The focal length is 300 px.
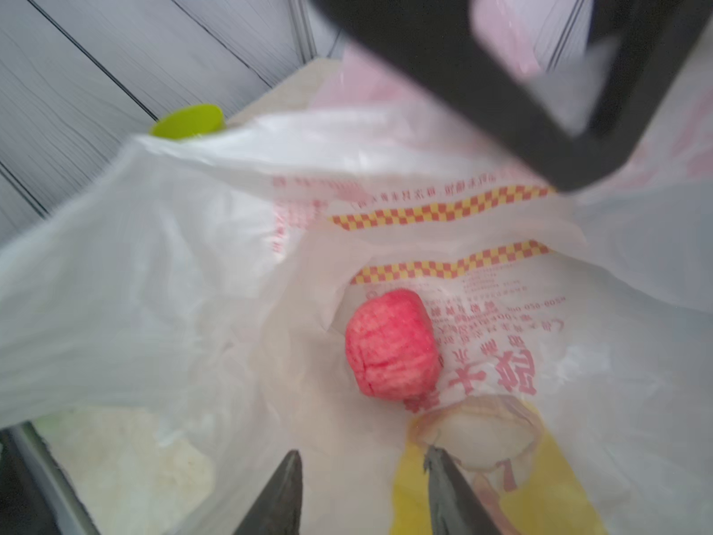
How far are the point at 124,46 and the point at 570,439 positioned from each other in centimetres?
66.7

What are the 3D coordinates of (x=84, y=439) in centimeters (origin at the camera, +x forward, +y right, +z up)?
(24.7, -22.2, -13.2)

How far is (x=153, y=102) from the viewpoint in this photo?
495 mm

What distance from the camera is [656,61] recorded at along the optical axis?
0.179ft

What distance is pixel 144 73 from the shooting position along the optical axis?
1.565 feet

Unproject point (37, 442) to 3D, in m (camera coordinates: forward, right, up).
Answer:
(0.251, -0.264, -0.135)

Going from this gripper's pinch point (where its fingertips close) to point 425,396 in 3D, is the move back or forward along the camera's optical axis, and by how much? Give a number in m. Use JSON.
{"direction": "forward", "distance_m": 0.124}

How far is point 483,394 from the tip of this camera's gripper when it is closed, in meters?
0.150

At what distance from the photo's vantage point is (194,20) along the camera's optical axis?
0.509 m

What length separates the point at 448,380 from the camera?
0.218 metres

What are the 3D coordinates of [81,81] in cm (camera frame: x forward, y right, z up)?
(42.7, -36.6, 23.0)

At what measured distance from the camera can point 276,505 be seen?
6.8 cm

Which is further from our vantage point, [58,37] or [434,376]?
[58,37]

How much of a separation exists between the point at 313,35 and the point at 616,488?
0.812 metres

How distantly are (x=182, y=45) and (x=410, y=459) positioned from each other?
63.0 cm

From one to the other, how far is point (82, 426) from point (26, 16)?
44.1 centimetres

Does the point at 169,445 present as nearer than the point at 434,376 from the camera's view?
No

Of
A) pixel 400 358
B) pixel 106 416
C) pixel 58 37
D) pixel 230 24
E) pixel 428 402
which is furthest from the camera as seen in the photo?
pixel 230 24

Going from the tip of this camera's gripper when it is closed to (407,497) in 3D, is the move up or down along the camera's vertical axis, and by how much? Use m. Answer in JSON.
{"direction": "down", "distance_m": 0.083}

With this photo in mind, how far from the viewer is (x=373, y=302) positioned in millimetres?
200

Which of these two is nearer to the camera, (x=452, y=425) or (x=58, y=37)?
(x=452, y=425)

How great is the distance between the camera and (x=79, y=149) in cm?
44.3

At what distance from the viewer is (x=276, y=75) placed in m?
0.646

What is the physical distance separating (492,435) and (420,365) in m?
0.073

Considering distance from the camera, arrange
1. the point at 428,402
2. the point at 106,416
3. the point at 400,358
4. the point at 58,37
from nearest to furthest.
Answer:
the point at 400,358, the point at 428,402, the point at 106,416, the point at 58,37

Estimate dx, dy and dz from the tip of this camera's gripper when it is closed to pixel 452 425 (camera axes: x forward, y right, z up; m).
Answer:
(0.110, 0.063, -0.048)

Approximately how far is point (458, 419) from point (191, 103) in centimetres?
60.7
